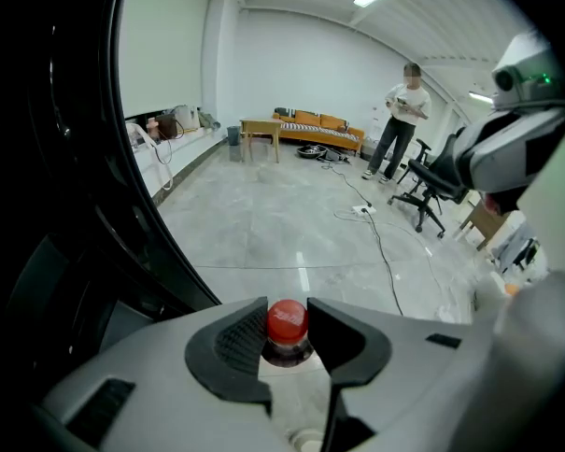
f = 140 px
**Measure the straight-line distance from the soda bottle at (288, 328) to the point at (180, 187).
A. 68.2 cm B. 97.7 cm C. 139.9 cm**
C

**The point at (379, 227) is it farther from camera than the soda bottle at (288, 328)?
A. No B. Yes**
B

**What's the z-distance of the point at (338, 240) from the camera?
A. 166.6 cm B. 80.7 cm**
B

